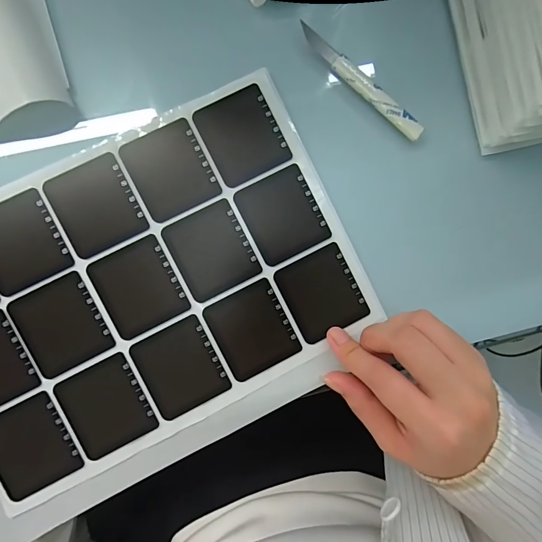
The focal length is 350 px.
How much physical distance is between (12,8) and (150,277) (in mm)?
189

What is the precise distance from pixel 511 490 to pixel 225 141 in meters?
0.268

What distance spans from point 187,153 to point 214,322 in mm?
114

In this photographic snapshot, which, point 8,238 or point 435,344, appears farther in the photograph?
point 8,238

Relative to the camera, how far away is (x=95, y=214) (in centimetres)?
22.8

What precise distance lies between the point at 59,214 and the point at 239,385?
6.36 inches

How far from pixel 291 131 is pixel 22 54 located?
0.575 ft

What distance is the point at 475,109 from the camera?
24.6 centimetres

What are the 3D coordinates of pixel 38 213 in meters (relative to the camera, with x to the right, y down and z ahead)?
(-0.148, -0.037, 0.223)

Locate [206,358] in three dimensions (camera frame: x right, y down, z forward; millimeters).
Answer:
(-43, 58, 233)

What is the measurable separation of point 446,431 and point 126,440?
0.193 metres

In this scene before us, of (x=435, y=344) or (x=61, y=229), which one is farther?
(x=61, y=229)

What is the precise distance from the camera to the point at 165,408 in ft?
0.757

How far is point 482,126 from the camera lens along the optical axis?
24.4 centimetres

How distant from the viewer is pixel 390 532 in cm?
22.3

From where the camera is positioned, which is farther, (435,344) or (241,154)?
(241,154)

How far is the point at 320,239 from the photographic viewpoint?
240mm

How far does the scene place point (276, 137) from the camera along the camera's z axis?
237mm

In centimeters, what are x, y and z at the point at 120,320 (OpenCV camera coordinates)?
(-9.8, 3.2, 22.9)

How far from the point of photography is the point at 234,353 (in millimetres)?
234

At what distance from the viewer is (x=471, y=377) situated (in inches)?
7.53
